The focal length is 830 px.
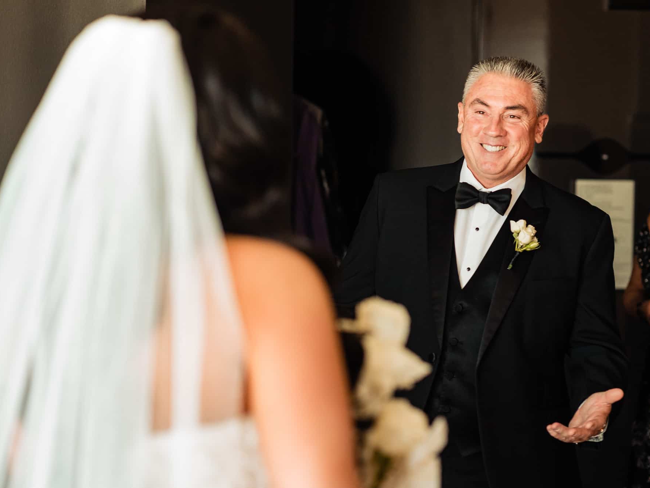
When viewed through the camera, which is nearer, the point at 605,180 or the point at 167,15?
the point at 167,15

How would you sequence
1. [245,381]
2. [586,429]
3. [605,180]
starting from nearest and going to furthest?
[245,381] < [586,429] < [605,180]

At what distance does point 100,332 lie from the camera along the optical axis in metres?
1.03

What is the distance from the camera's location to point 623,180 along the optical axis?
4.23 m

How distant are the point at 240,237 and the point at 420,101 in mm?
3231

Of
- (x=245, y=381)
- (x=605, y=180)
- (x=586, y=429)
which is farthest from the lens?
(x=605, y=180)

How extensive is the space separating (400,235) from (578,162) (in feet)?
6.43

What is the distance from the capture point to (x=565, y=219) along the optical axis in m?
2.54

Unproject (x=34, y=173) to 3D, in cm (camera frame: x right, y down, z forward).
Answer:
(-39, -10, 113)

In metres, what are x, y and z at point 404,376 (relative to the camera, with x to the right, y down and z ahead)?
(0.10, 0.16, 1.00)

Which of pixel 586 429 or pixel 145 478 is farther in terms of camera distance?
pixel 586 429

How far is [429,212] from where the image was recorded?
2.60 m

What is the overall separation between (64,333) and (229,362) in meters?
0.23

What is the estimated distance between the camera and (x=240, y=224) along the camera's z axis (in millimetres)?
1057

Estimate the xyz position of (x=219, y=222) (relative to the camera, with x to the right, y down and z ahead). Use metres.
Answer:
(-0.13, -0.03, 1.05)

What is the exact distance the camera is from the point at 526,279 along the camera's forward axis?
2.44m

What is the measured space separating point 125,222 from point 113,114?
0.48ft

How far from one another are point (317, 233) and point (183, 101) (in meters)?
2.26

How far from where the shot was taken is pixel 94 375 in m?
1.02

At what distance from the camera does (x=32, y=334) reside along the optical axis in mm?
1072

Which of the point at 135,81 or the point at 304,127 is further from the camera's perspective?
the point at 304,127

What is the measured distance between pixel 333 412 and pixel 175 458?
0.65 feet

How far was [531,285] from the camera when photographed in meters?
2.44
